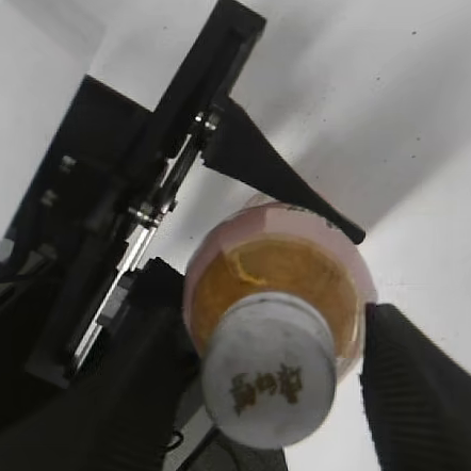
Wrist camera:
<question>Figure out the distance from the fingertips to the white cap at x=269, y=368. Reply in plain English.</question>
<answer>The separation between the fingertips and the white cap at x=269, y=368 measures 19 mm.</answer>
